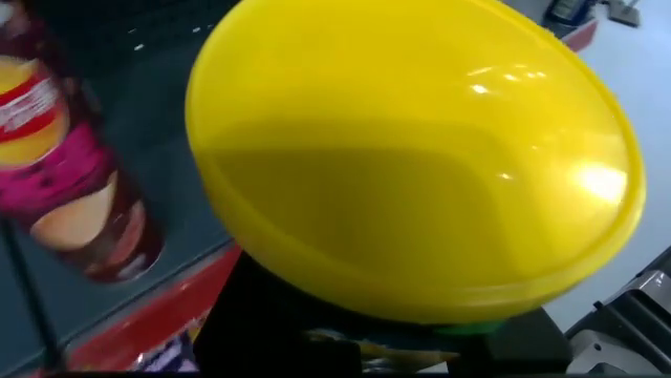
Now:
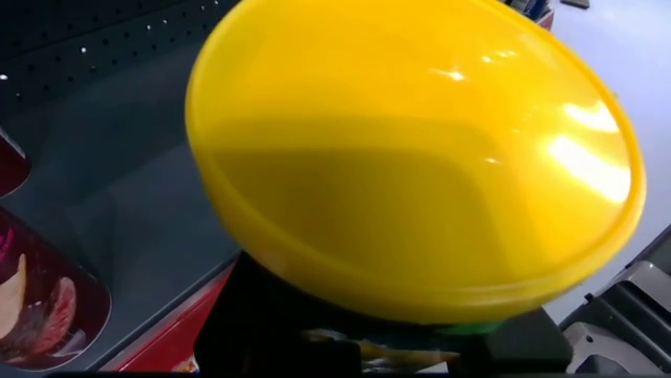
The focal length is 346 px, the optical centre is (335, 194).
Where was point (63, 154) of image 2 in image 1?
[131, 112]
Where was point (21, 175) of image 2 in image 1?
[97, 126]
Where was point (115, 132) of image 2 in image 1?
[177, 98]
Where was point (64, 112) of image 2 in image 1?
[134, 77]
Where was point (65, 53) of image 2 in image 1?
[141, 24]
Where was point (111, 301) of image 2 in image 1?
[166, 238]
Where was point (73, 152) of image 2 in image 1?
[140, 111]
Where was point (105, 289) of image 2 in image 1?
[162, 226]
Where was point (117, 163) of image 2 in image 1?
[177, 124]
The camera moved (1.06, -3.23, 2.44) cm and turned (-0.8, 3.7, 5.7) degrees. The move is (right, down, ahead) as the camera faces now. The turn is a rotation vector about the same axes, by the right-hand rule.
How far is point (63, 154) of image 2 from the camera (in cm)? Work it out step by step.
Match in image 1: (131, 112)
Lens distortion: small
Corrected for the turn = (131, 112) rotated by (0.8, -3.7, -5.7) degrees = (91, 126)
Shift in x = 91 − 63 = 28 px
Pixels from centre = 91 − 335 = -244 px
Depth = (focal length × move right − pixels from centre × move ahead) ÷ shift = (346 × 1.06 − (-244) × 2.44) ÷ 28 = (366.76 − (-595.36)) ÷ 28 = 962.12 ÷ 28 = 34.4 cm
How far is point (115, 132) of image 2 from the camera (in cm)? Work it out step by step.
Match in image 1: (177, 98)
Lens distortion: small
Corrected for the turn = (177, 98) rotated by (0.8, -3.7, -5.7) degrees = (139, 107)
Shift in y = 107 − 132 = -25 px
Pixels from centre = 107 − 194 = -87 px
Depth = (focal length × move down − pixels from centre × move ahead) ÷ shift = (346 × (-3.23) − (-87) × 2.44) ÷ (-25) = (-1117.58 − (-212.28)) ÷ (-25) = -905.3 ÷ (-25) = 36.2 cm
